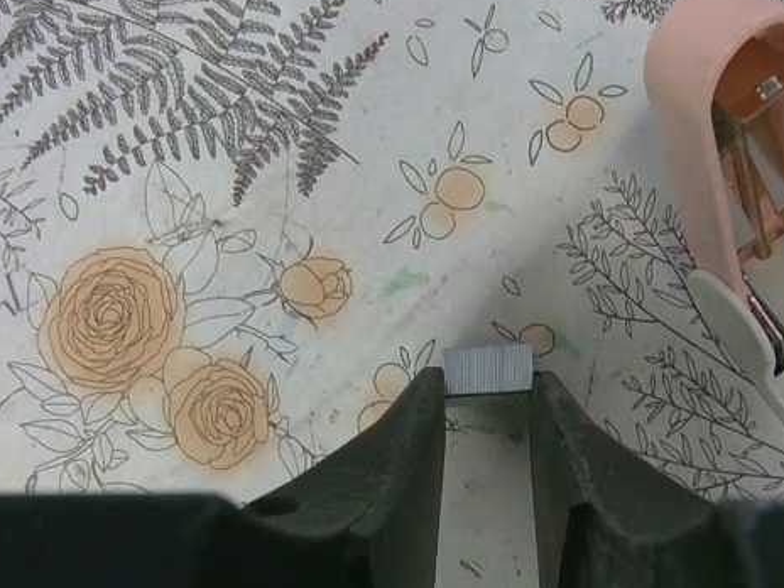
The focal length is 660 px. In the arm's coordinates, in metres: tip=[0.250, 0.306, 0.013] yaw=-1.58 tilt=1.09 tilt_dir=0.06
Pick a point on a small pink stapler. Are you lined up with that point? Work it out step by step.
Small pink stapler: at (779, 283)
Spot straight below the gripper: (487, 389)
Error right in the image ≈ 0.062 m
Error up in the image ≈ 0.020 m
Image right, in the arm's axes = (cos(yaw), sin(yaw)) = (cos(-1.58), sin(-1.58)) = (-0.009, -1.000)
Image up, in the arm's axes = (-sin(yaw), cos(yaw)) = (1.000, -0.009)
Move = error right × image right + error up × image up = 0.062 × (-0.009, -1.000) + 0.020 × (1.000, -0.009) = (0.019, -0.062) m
Goal = tip + move = (0.250, 0.306) + (0.019, -0.062) = (0.269, 0.244) m
Distance to move = √(0.019² + (-0.062)²) = 0.065 m
Lined up (within 0.02 m)? 0.065 ≥ 0.02, so no
